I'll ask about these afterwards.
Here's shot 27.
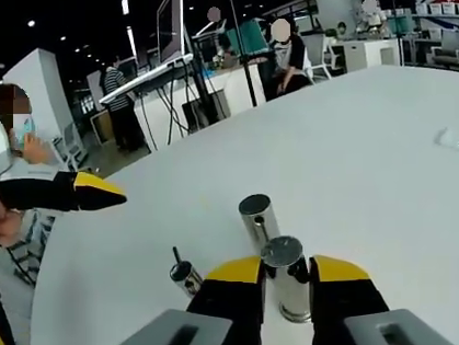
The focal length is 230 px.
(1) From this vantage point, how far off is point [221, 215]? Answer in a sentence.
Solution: It's 24.6 centimetres away.
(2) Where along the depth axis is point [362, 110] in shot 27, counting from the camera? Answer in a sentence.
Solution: The camera is 37.4 centimetres from point [362, 110] in shot 27.
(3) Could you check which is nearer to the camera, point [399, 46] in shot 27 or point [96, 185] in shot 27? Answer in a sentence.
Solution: Point [96, 185] in shot 27 is nearer.
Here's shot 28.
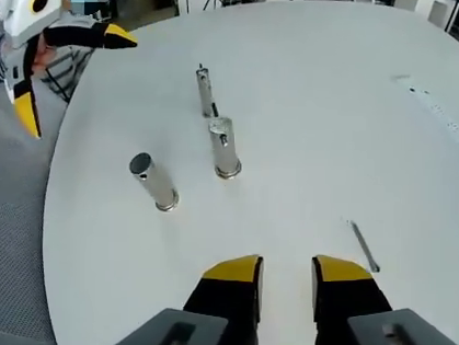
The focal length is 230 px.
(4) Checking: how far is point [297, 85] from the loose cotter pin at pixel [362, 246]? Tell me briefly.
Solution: Estimated: 23.0 centimetres.
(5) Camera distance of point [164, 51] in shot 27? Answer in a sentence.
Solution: It's about 69.5 centimetres away.
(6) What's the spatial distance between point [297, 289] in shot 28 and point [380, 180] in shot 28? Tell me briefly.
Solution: Just about 14.4 centimetres.
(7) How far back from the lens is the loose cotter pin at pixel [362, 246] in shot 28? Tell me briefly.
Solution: About 17.7 centimetres.
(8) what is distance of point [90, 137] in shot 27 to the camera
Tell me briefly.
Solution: Depth: 435.9 centimetres.
